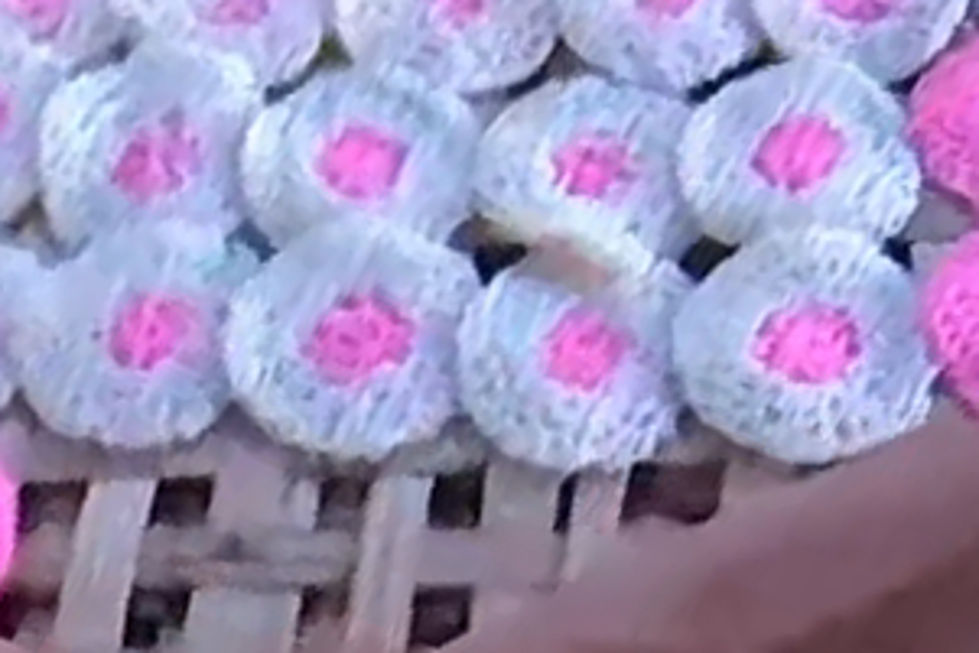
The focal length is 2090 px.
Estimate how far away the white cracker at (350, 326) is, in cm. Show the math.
Edge pixels: (230, 301), (473, 299)
True span ≈ 7.4 cm
Span in the image = sqrt((473 - 230)^2 + (301 - 299)^2) = 243 px
Depth = focal length * true span / span in the image = 2090 * 7.4 / 243 = 63.6 cm
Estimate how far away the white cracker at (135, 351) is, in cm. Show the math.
Edge pixels: (20, 397), (254, 255)
True span ≈ 8.4 cm
Span in the image = sqrt((254 - 20)^2 + (397 - 255)^2) = 274 px
Depth = focal length * true span / span in the image = 2090 * 8.4 / 274 = 64.1 cm
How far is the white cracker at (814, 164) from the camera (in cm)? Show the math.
Edge pixels: (676, 164), (918, 166)
True span ≈ 7.8 cm
Span in the image = sqrt((918 - 676)^2 + (166 - 164)^2) = 242 px
Depth = focal length * true span / span in the image = 2090 * 7.8 / 242 = 67.4 cm
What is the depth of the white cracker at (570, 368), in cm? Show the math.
Edge pixels: (454, 368), (672, 368)
True span ≈ 6.6 cm
Span in the image = 672 - 454 = 218 px
Depth = focal length * true span / span in the image = 2090 * 6.6 / 218 = 63.3 cm
